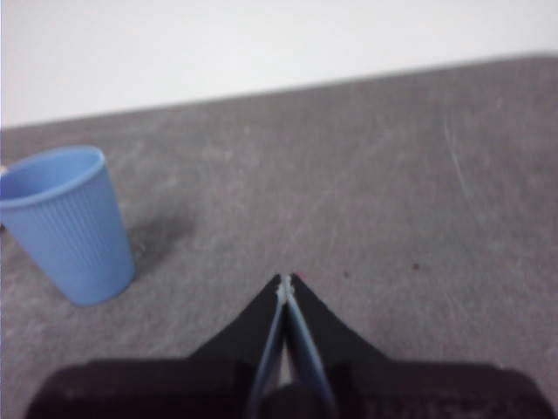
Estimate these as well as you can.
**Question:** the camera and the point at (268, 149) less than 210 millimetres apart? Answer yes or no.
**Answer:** no

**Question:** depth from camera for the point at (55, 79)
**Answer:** 72.9 centimetres

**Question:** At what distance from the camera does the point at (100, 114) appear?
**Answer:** 76.4 centimetres

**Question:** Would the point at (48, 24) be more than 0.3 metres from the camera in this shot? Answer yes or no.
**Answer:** yes

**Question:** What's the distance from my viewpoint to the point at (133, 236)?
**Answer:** 39.0 centimetres

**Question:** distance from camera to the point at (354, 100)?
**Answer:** 61.7 centimetres

